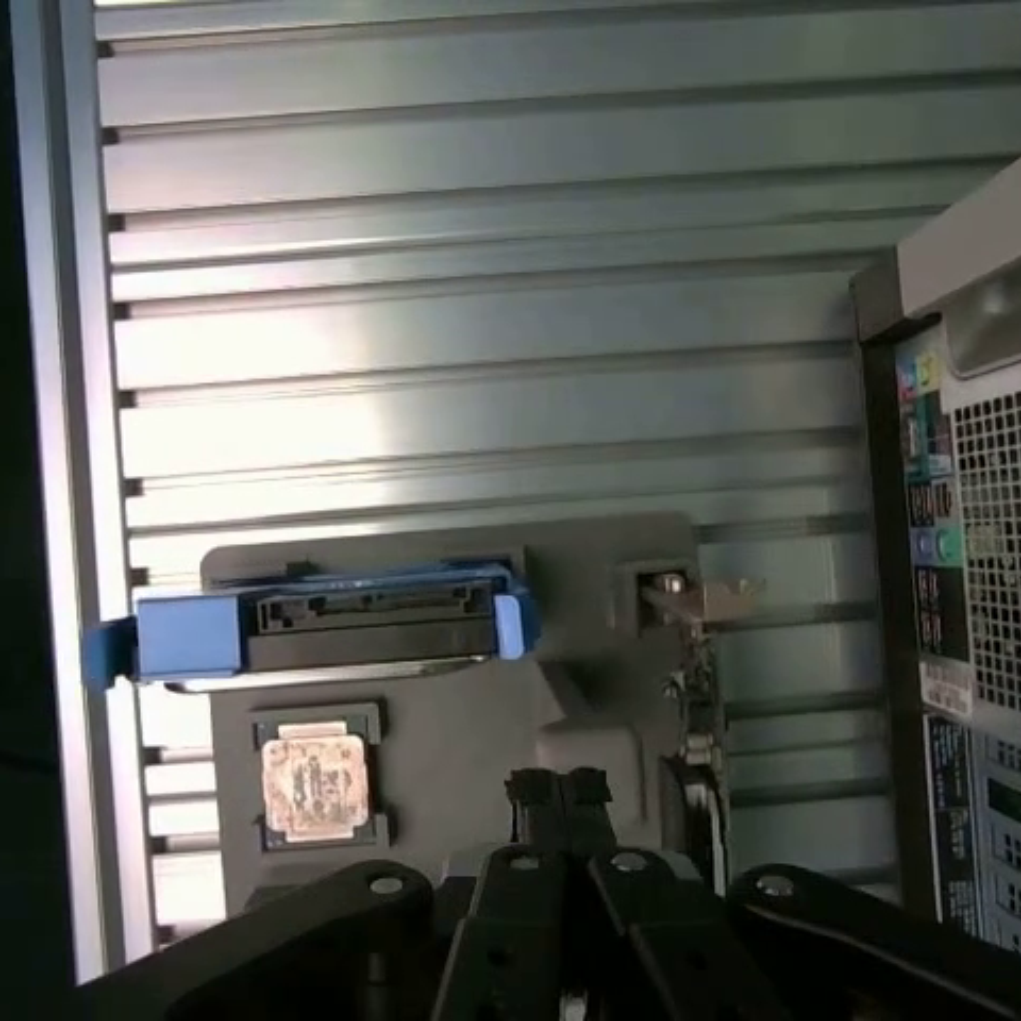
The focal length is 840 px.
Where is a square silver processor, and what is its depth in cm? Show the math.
Pixel: (317, 798)
Endpoints: (312, 725), (318, 841)
Span in pixels = √((318 − 312)² + (841 − 725)²) = 116 px
Actual span ≈ 4.9 cm
Depth = focal length × actual span / span in pixels = 840 × 4.9 / 116 = 35.5 cm
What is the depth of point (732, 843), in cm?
37.3
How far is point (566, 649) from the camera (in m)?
0.366
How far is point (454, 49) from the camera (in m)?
0.377
